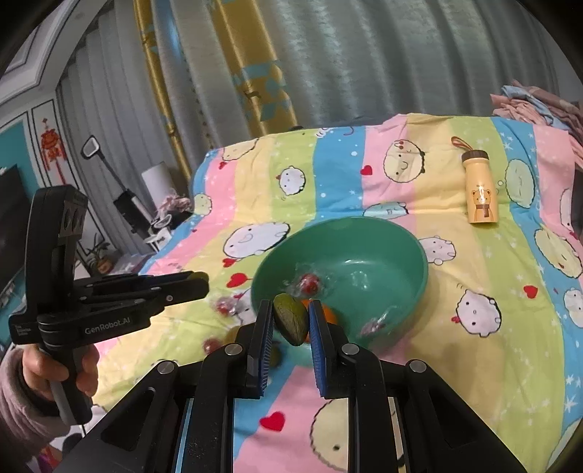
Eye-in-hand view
How far away does the bowl near x=408, y=255 sit from the point where this was shot? Give it in cm.
=> 25.5
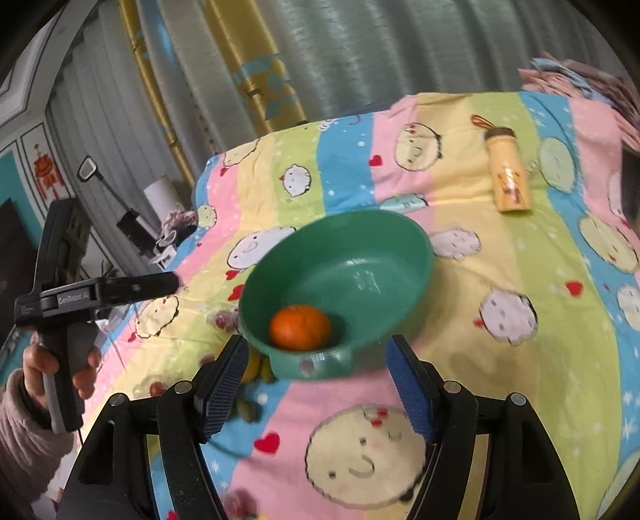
How far away does the green bowl near x=400, y=240 sit from the point where this was shot? Give it in cm.
=> 27.6
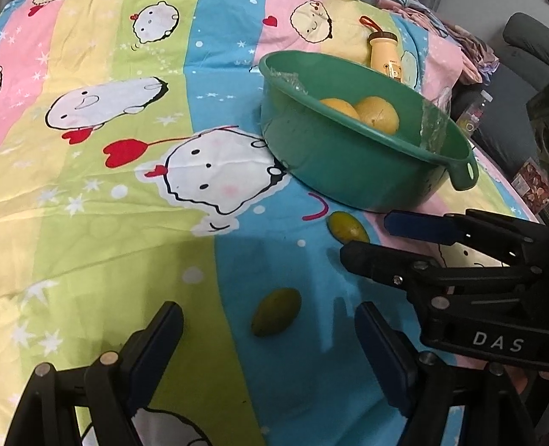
How far away does the striped cartoon bedsheet near x=111, y=222 sit from the point where this was shot? Give it in cm.
=> 14.3
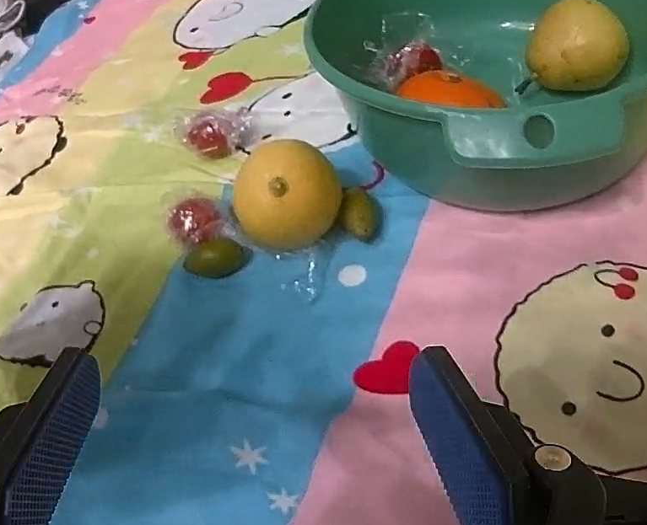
How far away does the wrapped red fruit near x=413, y=58 sit from the point where this was shot? Give it in cm.
=> 29.0
